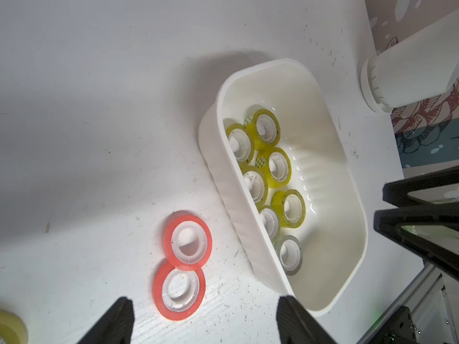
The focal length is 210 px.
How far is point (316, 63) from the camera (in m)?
0.38
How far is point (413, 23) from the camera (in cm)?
49.7
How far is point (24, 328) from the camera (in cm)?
15.4
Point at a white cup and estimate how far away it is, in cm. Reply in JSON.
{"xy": [398, 81], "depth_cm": 39.2}
